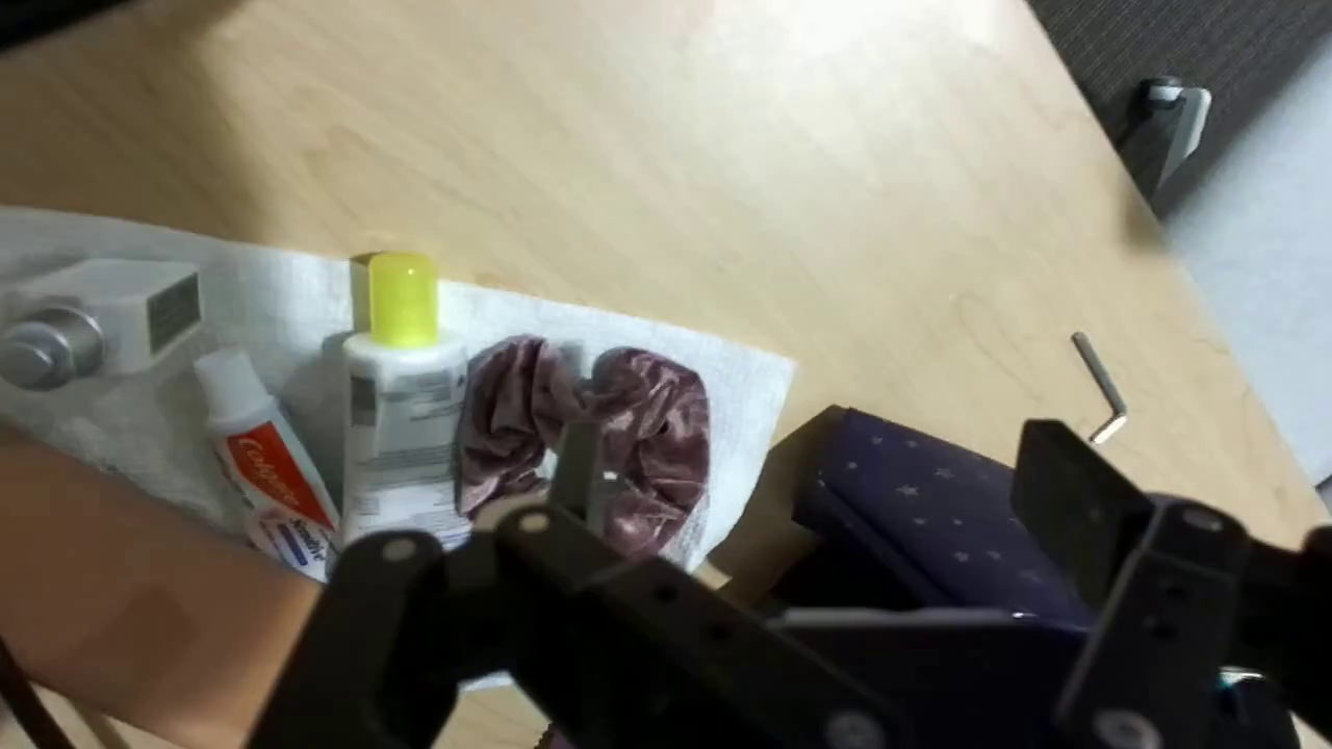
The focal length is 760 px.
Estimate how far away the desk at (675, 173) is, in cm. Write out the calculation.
Physical size ≈ 45.4 cm
Endpoints: (45, 41), (1188, 281)
Size in pixels = sqrt((1188 - 45)^2 + (281 - 41)^2) = 1168 px
Depth = focal length * physical size / size in pixels = 760 * 45.4 / 1168 = 29.5 cm
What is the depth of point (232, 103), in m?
0.246
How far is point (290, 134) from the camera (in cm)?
25.3
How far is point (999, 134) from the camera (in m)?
0.313
